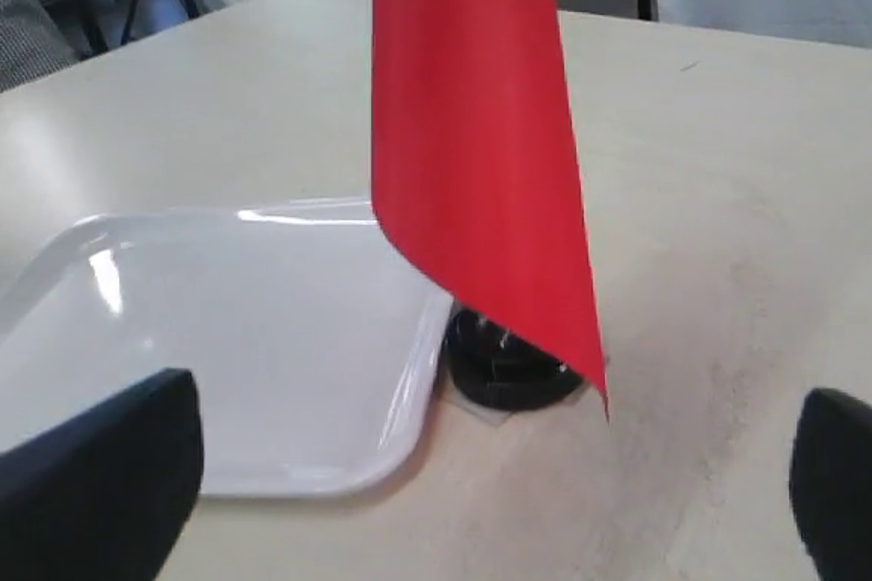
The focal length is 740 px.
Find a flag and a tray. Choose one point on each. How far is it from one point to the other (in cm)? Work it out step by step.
Flag: pixel (475, 141), depth: about 19.0 cm
Tray: pixel (228, 352), depth: about 37.1 cm
Offset across the image: about 14.7 cm
Depth offset = 37.1 - 19.0 = 18.1 cm
Total distance = sqrt(offset across the image^2 + depth offset^2) = sqrt(14.7^2 + 18.1^2) = 23.3 cm
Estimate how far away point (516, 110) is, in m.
0.19
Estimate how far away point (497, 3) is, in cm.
18.6
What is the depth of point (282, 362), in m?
0.36
